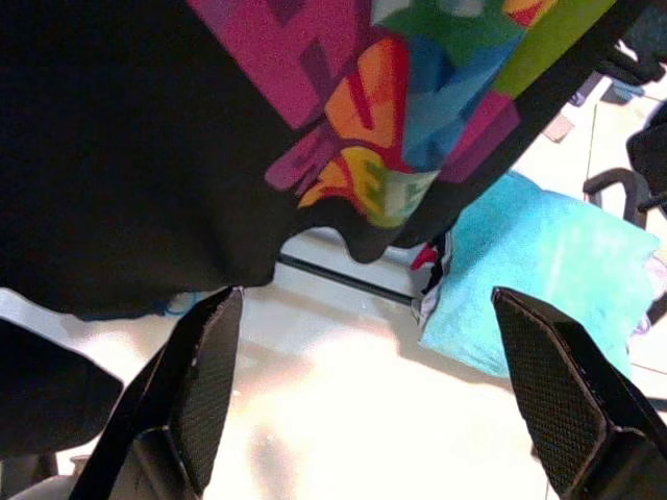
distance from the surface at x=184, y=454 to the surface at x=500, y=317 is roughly 81 mm
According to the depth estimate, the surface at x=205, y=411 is 83 mm from the camera.
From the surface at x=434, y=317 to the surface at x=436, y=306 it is 13 mm.
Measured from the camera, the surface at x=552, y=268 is 453 mm away.
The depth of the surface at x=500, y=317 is 110 mm.
